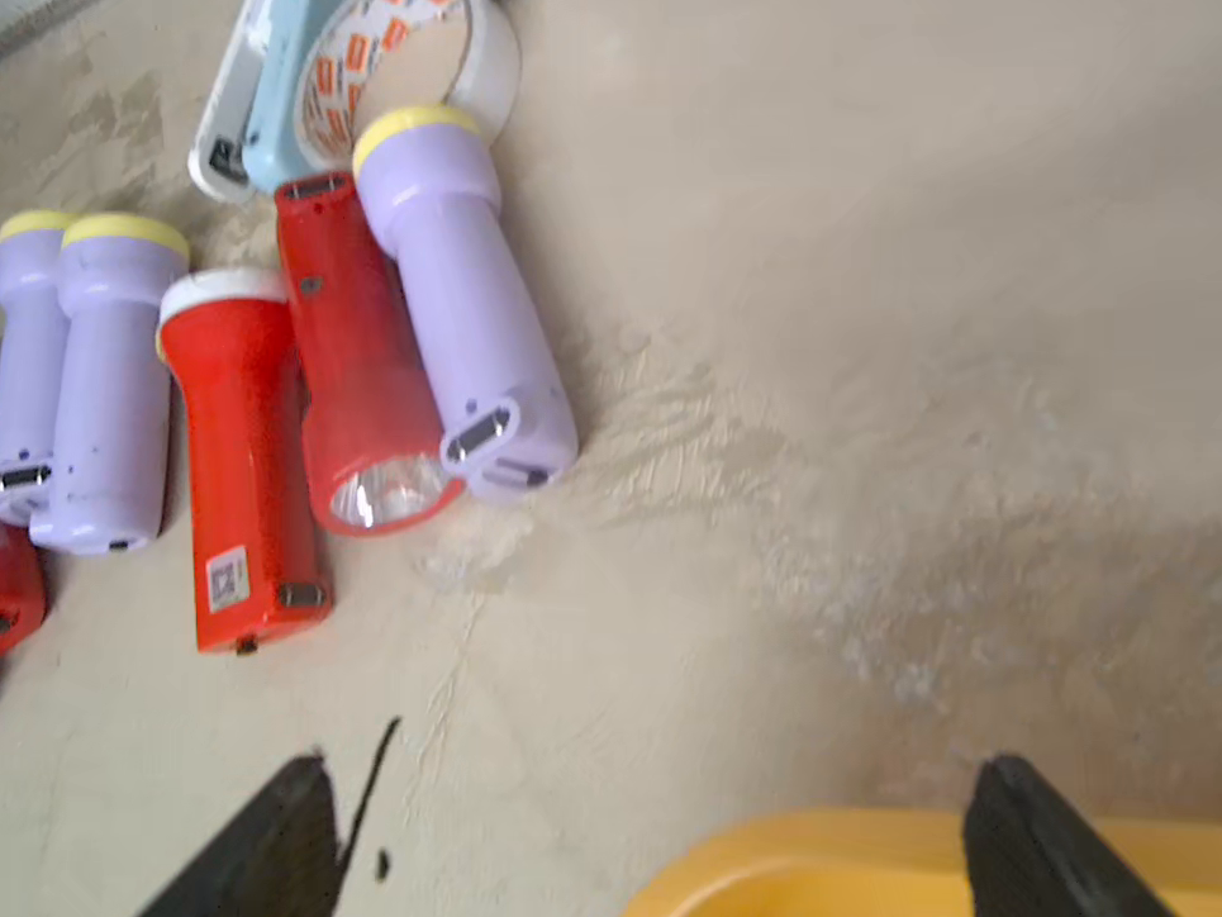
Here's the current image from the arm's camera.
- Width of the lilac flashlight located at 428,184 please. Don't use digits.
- Four centimetres
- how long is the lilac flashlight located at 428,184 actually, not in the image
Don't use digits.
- Twelve centimetres
